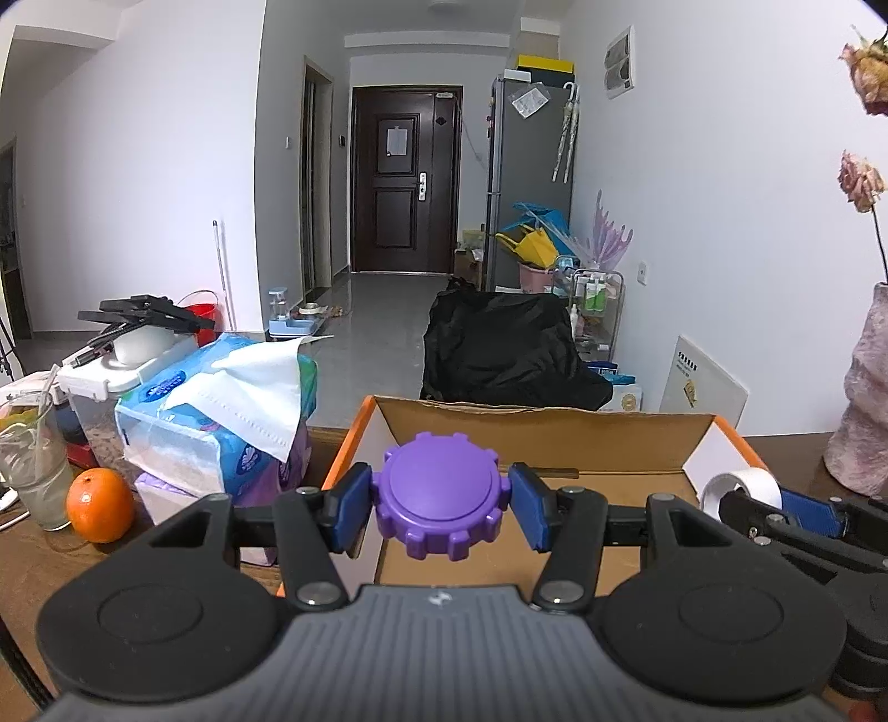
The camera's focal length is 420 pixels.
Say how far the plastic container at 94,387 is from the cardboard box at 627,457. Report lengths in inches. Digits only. 18.1
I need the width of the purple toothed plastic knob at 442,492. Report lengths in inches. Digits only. 1.8
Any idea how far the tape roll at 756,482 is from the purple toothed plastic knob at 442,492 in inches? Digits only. 6.2
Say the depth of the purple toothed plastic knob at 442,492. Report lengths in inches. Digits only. 5.3
